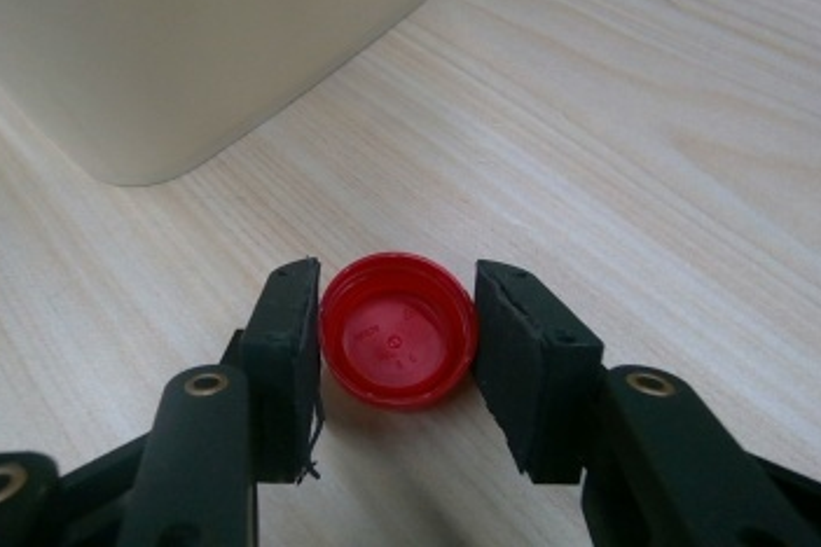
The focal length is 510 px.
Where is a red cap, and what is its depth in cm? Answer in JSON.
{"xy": [398, 328], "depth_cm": 9.4}
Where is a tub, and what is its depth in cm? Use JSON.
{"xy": [174, 68], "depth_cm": 11.8}
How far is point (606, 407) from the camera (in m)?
0.065
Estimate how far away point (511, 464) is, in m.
0.102
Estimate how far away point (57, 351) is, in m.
0.121
